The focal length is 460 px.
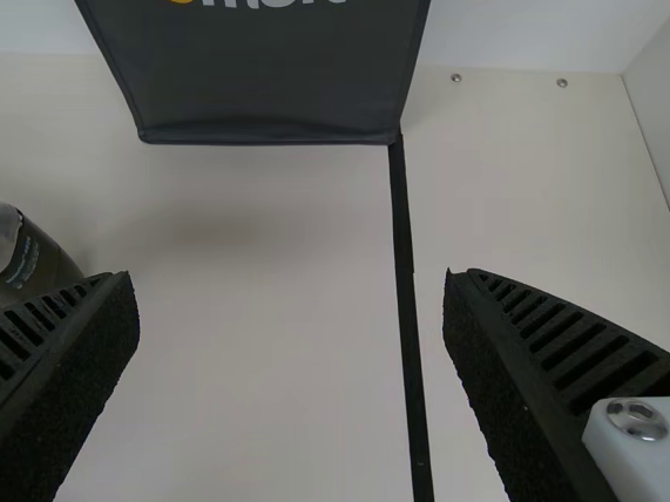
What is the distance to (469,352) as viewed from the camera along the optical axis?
3.90 inches

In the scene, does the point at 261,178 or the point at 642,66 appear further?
the point at 642,66

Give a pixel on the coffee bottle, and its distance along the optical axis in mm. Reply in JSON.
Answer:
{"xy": [21, 268], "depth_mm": 327}

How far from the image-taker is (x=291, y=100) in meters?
0.470

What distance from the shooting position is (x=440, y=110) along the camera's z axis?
0.571 m

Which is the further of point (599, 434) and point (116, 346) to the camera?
point (116, 346)

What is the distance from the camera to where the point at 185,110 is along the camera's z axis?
1.583 feet

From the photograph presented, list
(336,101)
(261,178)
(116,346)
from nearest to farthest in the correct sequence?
(116,346) → (336,101) → (261,178)

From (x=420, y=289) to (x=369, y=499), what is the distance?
0.197 metres

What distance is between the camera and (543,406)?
0.237 feet

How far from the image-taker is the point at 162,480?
37.4 centimetres

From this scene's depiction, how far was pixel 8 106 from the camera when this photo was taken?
1.747ft

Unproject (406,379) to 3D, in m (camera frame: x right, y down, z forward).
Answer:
(0.066, 0.118, 0.425)

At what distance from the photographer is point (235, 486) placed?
376 mm

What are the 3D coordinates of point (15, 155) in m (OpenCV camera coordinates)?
(-0.358, -0.107, 0.503)

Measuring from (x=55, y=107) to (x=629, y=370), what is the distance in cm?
62.7

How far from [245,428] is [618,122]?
0.567 meters

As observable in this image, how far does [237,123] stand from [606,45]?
46.7 cm
